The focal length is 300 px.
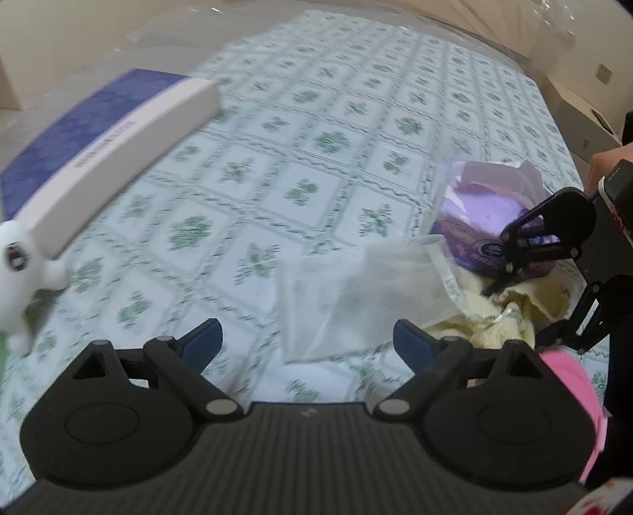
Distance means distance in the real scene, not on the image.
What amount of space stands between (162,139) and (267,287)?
25.5 centimetres

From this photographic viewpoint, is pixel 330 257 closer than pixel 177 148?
Yes

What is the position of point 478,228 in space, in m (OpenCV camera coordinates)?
(0.153, -0.019, 0.234)

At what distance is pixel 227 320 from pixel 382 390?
0.145m

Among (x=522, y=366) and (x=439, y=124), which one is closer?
(x=522, y=366)

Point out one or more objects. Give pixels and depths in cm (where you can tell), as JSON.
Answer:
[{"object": "towel", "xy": [510, 313], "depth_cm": 19.0}, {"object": "green-patterned tablecloth", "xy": [317, 139], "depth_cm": 37.3}, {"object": "purple tissue pack", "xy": [487, 222], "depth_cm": 23.2}, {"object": "clear plastic bag", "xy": [356, 301]}]

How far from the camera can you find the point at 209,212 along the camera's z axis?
0.309 meters

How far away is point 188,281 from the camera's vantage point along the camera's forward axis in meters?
0.265

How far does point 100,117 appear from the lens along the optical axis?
1.104 feet

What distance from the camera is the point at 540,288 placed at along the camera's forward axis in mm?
191

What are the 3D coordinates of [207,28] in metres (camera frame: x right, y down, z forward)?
(-0.321, -0.702, 0.700)

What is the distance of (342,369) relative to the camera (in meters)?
0.227

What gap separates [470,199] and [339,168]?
0.528 ft

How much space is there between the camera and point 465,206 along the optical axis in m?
0.240

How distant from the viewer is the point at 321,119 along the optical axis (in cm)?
39.9

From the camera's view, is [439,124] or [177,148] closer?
[177,148]

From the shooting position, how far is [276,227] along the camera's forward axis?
0.299 metres

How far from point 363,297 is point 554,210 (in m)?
0.184
